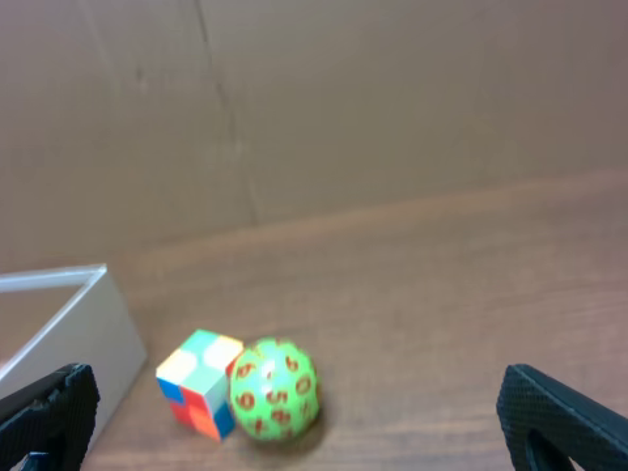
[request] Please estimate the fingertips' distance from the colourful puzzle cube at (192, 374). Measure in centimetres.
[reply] approximately 23 centimetres
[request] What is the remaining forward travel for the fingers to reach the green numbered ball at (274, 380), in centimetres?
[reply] approximately 14 centimetres
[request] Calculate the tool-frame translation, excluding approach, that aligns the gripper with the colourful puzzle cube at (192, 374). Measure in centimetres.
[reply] left by 7 centimetres / down by 15 centimetres
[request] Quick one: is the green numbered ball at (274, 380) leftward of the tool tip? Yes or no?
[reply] yes
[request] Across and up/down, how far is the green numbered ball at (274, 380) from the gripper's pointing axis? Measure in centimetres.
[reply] left by 1 centimetre / down by 13 centimetres
